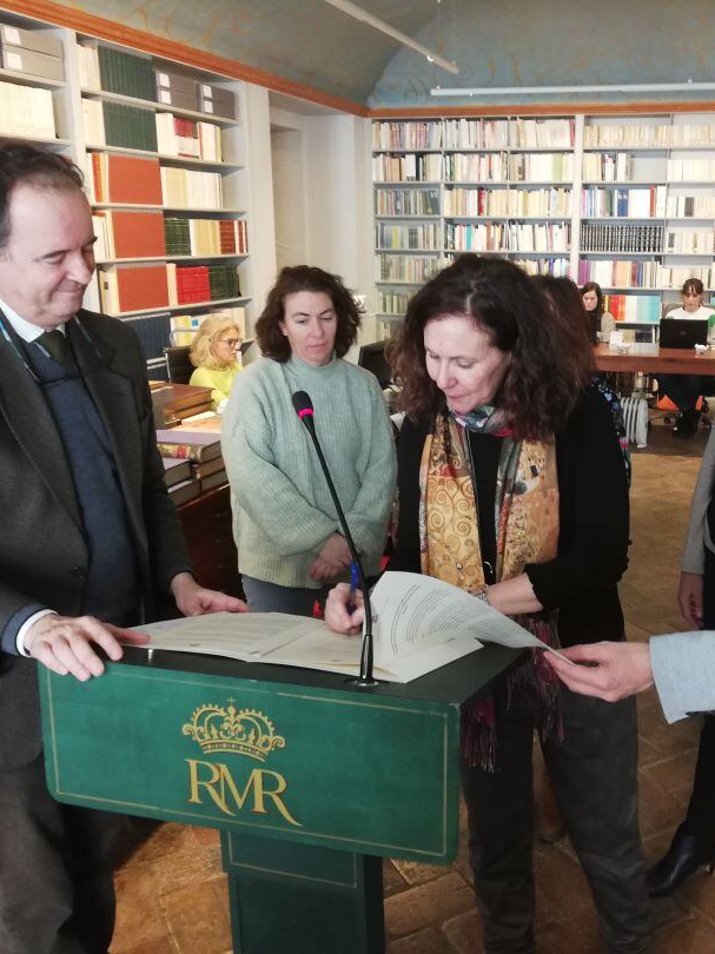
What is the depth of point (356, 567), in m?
1.069
